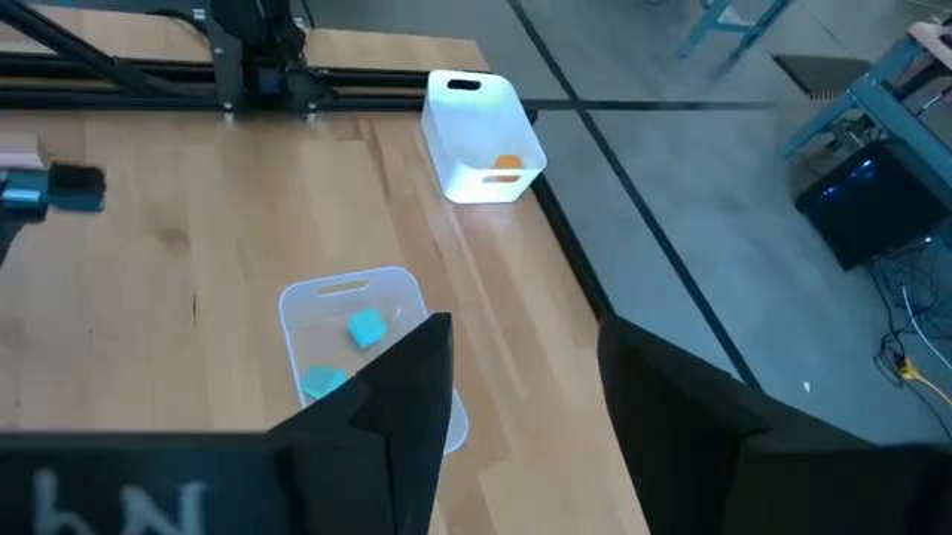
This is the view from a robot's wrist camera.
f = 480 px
Lateral offset direction of the teal block @ [325, 378] relative to the TCP: left or right?
[A] right
[B] left
-> B
Advance the TCP 20 cm along its approach direction: would it remain short of the teal block @ [325, 378]?
[A] No
[B] Yes
-> B
